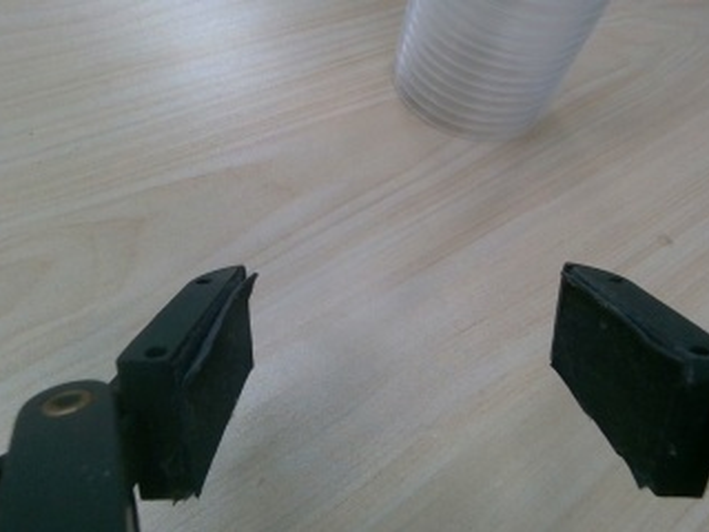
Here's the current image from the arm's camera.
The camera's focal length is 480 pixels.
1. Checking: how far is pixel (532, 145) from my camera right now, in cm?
20.5
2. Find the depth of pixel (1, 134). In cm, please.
16.8
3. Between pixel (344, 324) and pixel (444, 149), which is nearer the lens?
pixel (344, 324)
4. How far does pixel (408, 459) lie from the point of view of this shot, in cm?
13.5
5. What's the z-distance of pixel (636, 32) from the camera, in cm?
26.1
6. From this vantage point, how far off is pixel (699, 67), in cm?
25.3
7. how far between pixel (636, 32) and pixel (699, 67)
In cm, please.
3.7
